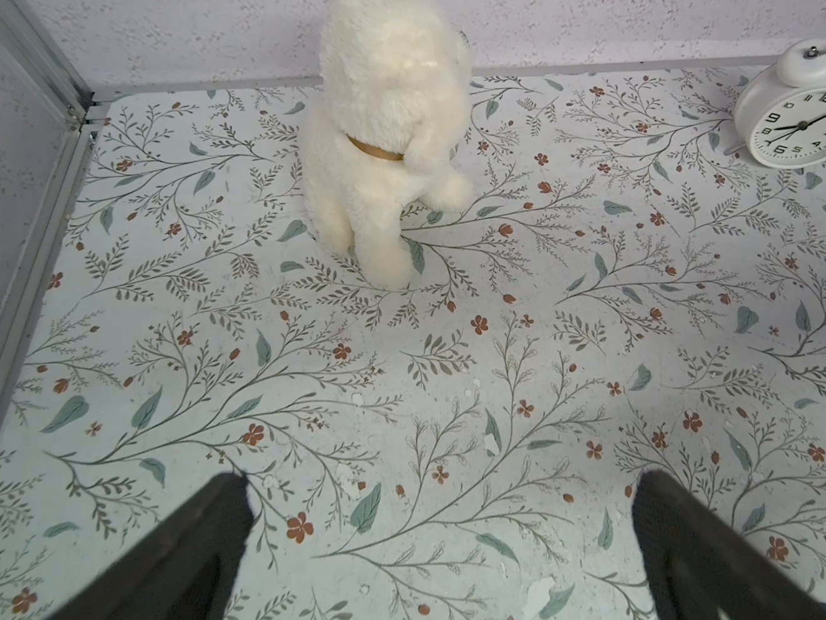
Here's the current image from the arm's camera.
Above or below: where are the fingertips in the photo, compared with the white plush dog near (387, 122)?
below
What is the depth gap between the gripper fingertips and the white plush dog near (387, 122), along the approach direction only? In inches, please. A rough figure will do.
9
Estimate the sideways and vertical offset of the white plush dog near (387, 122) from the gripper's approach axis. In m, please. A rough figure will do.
left 0.04, up 0.04
